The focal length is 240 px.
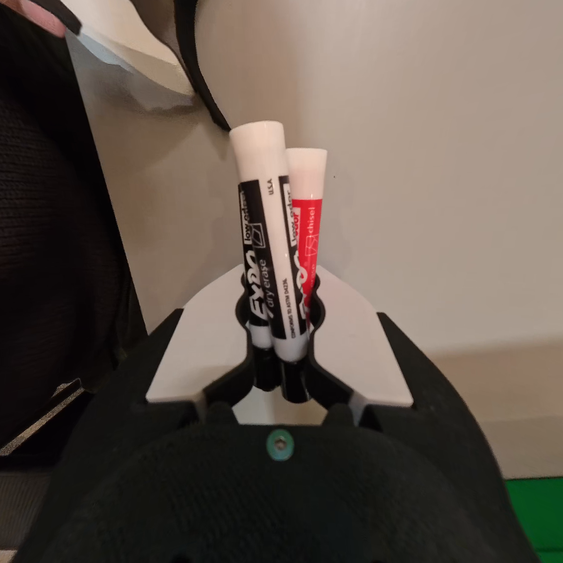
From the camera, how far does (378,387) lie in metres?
0.067

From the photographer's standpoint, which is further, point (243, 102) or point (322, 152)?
point (243, 102)

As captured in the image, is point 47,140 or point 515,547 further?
point 47,140

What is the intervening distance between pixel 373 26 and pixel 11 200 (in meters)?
0.262

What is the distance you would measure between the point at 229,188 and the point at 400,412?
166 mm

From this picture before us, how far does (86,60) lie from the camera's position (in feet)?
0.521

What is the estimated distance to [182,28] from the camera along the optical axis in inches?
5.70

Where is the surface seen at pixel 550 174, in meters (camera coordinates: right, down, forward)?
(0.175, -0.069, 0.154)

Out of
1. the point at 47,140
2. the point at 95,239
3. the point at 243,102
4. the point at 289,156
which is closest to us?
the point at 289,156

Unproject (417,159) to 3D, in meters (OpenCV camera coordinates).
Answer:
(0.091, -0.082, 0.158)

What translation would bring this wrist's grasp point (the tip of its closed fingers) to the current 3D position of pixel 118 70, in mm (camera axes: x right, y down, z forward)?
(-110, -135, 13)

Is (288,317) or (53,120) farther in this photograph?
(53,120)

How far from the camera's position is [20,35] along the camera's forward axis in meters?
0.180

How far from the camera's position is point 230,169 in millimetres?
169

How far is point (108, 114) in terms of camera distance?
0.166 meters

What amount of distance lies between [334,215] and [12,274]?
236 mm

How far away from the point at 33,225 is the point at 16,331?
83mm

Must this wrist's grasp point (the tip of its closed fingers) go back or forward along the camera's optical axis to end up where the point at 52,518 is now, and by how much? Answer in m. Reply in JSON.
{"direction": "back", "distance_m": 0.103}

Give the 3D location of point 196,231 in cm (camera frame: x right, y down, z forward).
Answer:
(-6.6, -3.8, 18.3)

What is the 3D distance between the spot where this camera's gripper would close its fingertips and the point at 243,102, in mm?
116

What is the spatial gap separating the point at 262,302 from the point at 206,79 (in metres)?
0.156

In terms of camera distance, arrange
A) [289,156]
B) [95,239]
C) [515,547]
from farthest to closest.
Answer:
1. [95,239]
2. [289,156]
3. [515,547]

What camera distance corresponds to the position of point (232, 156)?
167 millimetres

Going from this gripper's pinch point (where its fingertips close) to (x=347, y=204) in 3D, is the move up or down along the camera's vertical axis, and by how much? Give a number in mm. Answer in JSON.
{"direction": "up", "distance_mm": 48}

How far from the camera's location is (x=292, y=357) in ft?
0.344

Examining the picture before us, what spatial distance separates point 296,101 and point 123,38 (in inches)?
3.76

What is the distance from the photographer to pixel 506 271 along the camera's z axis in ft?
0.562
